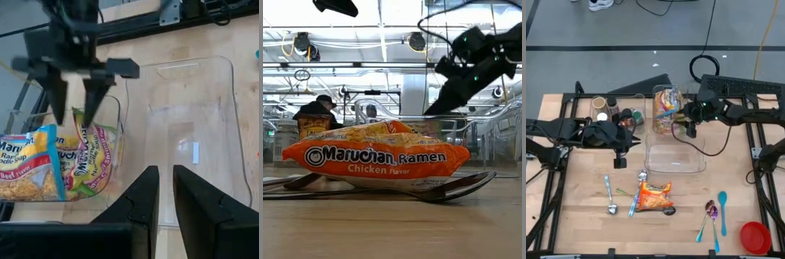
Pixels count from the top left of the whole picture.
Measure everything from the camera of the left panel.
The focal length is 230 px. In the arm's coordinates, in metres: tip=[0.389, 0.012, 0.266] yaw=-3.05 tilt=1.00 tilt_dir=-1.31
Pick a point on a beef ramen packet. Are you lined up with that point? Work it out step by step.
Beef ramen packet: pixel (21, 162)
Going straight down, the gripper lands at: (198, 256)
Offset right in the picture: about -0.238 m
Offset up in the picture: about 0.119 m
Picture right, in the arm's axes = (cos(yaw), sin(yaw)) = (cos(-3.05), sin(-3.05)) = (-0.996, -0.091)
Picture up, in the arm's axes = (-sin(yaw), cos(yaw)) = (0.091, -0.996)
Move = offset right * picture right + offset up * picture up = -0.238 * (-0.996, -0.091) + 0.119 * (0.091, -0.996) = (0.248, -0.097) m
Goal = tip + move = (0.389, 0.012) + (0.248, -0.097) = (0.637, -0.085) m
Distance to move = sqrt(0.248^2 + (-0.097)^2) = 0.266 m
Lined up (within 0.02 m)? 0.266 >= 0.02, so no
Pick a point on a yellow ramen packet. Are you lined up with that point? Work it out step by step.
Yellow ramen packet: pixel (92, 150)
Going straight down, the gripper lands at: (198, 256)
Offset right in the picture: about -0.127 m
Offset up in the picture: about 0.127 m
Picture right, in the arm's axes = (cos(yaw), sin(yaw)) = (cos(-3.05), sin(-3.05)) = (-0.996, -0.091)
Picture up, in the arm's axes = (-sin(yaw), cos(yaw)) = (0.091, -0.996)
Move = offset right * picture right + offset up * picture up = -0.127 * (-0.996, -0.091) + 0.127 * (0.091, -0.996) = (0.138, -0.115) m
Goal = tip + move = (0.389, 0.012) + (0.138, -0.115) = (0.527, -0.103) m
Distance to move = sqrt(0.138^2 + (-0.115)^2) = 0.180 m
Lined up (within 0.02 m)? 0.180 >= 0.02, so no
